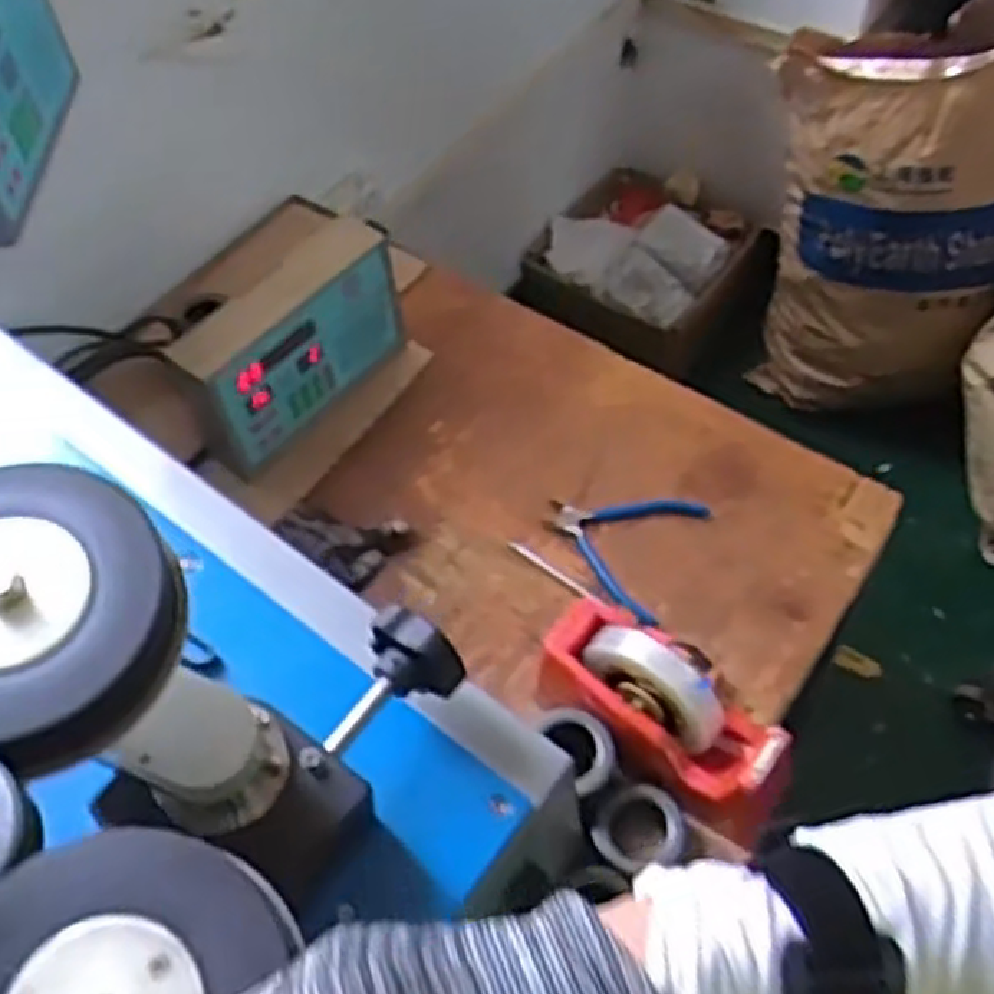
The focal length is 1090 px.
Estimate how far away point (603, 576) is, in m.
0.996
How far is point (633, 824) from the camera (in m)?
0.806
